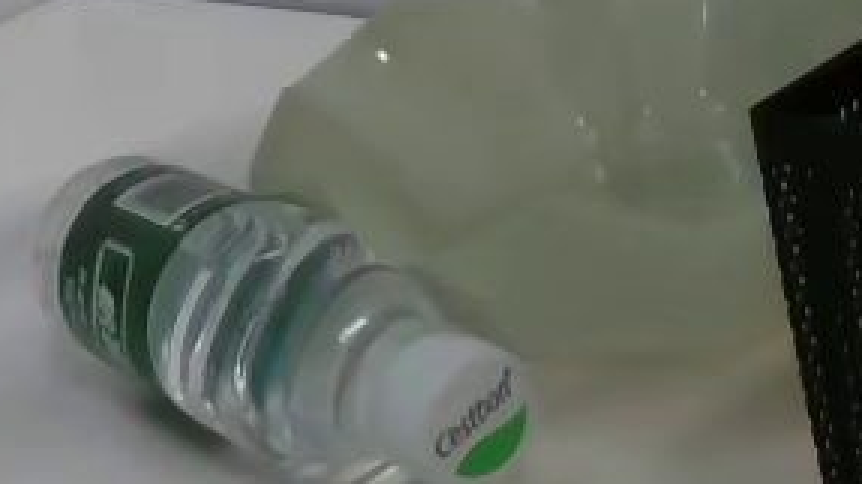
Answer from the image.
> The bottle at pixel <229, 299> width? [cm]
The bottle at pixel <229, 299>: about 5.6 cm.
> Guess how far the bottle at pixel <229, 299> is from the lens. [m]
Close to 0.438 m.
